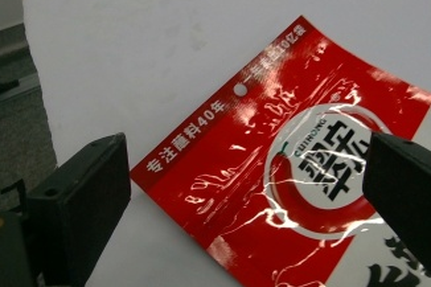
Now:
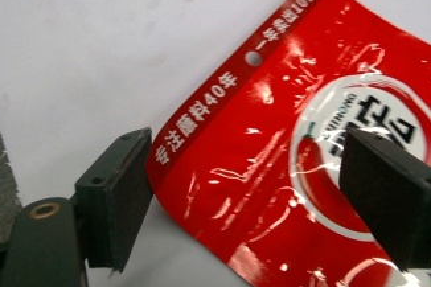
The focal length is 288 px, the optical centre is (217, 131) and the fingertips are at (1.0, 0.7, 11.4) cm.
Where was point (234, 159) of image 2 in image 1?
[218, 170]
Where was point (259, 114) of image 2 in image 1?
[242, 134]
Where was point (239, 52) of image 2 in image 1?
[229, 84]
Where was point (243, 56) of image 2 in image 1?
[232, 87]
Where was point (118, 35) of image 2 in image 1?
[141, 79]
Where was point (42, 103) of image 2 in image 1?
[85, 131]
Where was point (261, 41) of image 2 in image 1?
[247, 76]
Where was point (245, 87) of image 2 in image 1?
[231, 112]
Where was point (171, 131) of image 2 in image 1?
[166, 148]
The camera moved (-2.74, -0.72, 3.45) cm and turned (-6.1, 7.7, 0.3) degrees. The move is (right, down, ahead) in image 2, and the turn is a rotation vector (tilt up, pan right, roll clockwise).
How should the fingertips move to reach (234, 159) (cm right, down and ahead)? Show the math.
Match in image 1: (218, 170)
Lens distortion: small
Corrected for the turn = (218, 170) rotated by (6.1, -7.7, -0.3) degrees = (179, 139)
Parallax in x = 179 − 234 = -55 px
Pixels from centre = 179 − 217 = -38 px
Depth = (focal length × move right − pixels from centre × move ahead) ÷ parallax = (288 × (-2.74) − (-38) × 3.45) ÷ (-55) = (-789.12 − (-131.1)) ÷ (-55) = -658.02 ÷ (-55) = 12.0 cm
Right of the camera = (x − centre x) × depth ÷ focal length = (234 − 217) × 12.0 ÷ 288 = 0.7 cm
Down from the camera = (y − centre y) × depth ÷ focal length = (159 − 131) × 12.0 ÷ 288 = 1.2 cm
Offset = (right, down, depth) − fingertips = (0.7, 1.2, 12.0) − (1.0, 0.7, 11.4) = (-0.3, 0.5, 0.6) cm
Between the fingers? yes
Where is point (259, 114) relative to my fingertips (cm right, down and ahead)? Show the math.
Match in image 1: (242, 134)
Lens distortion: small
Corrected for the turn = (242, 134) rotated by (6.1, -7.7, -0.3) degrees = (203, 103)
Parallax in x = 203 − 259 = -56 px
Pixels from centre = 203 − 217 = -14 px
Depth = (focal length × move right − pixels from centre × move ahead) ÷ parallax = (288 × (-2.74) − (-14) × 3.45) ÷ (-56) = (-789.12 − (-48.3)) ÷ (-56) = -740.82 ÷ (-56) = 13.2 cm
Right of the camera = (x − centre x) × depth ÷ focal length = (259 − 217) × 13.2 ÷ 288 = 1.9 cm
Down from the camera = (y − centre y) × depth ÷ focal length = (114 − 131) × 13.2 ÷ 288 = -0.8 cm
Offset = (right, down, depth) − fingertips = (1.9, -0.8, 13.2) − (1.0, 0.7, 11.4) = (0.9, -1.5, 1.8) cm
Between the fingers? no
